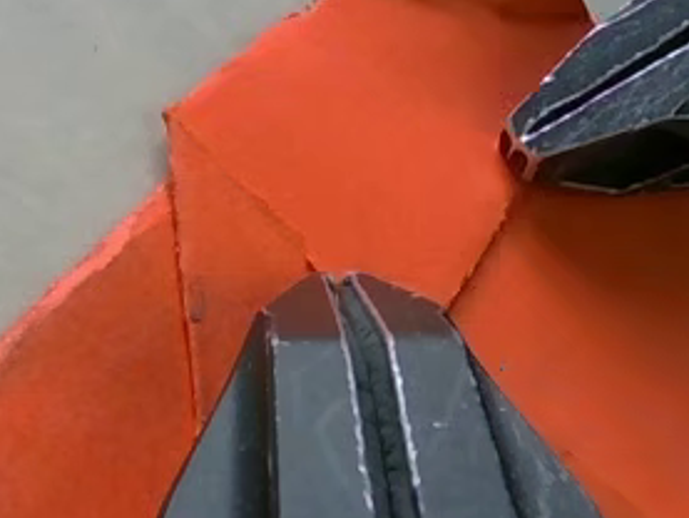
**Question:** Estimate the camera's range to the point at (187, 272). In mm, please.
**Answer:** 109 millimetres

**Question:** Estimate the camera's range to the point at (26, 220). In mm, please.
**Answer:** 112 millimetres

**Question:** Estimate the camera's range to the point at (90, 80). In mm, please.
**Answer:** 127 millimetres

